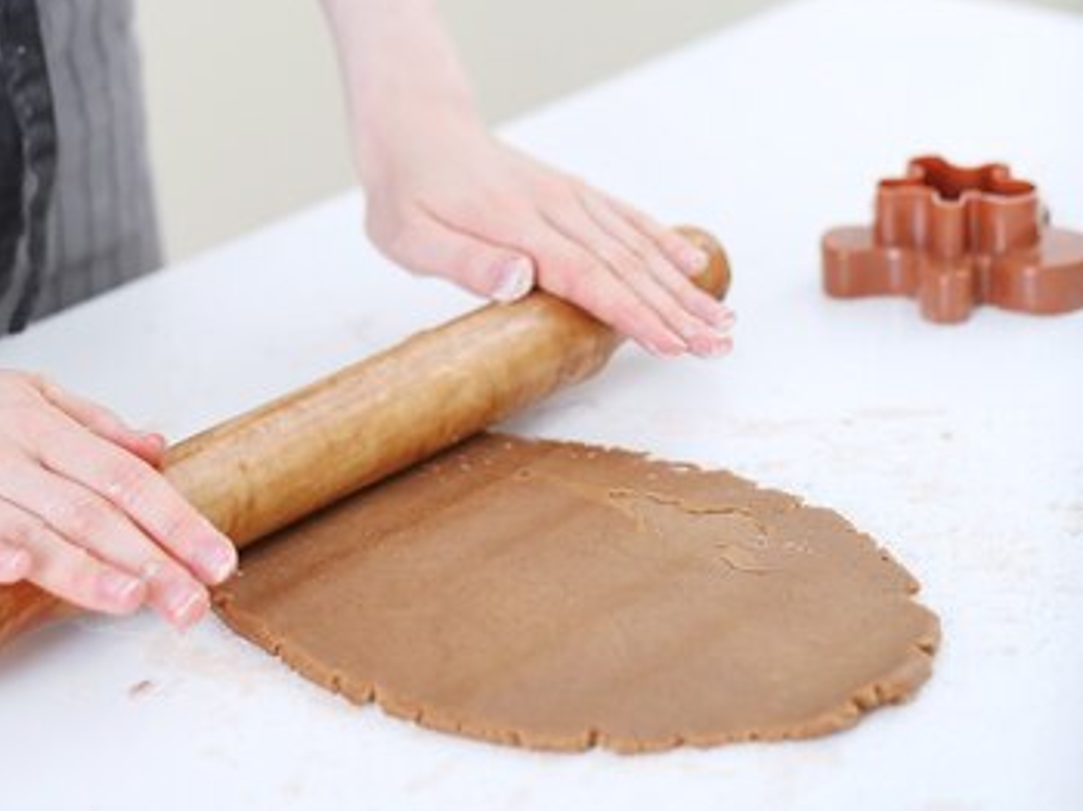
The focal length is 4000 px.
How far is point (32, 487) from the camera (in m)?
1.499
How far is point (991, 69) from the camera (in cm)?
205.4
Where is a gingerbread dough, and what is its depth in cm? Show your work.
Pixel: (589, 605)
Opposite edges: (230, 580), (936, 629)
Size in the image = √((936 - 230)² + (629 - 580)²) = 708 px
Physical size ≈ 26.9 cm
Depth = focal length × physical size / size in the image = 4000 × 26.9 / 708 = 152.0 cm
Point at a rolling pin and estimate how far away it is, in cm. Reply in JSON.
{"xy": [304, 453], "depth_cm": 157.9}
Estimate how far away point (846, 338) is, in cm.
174.8
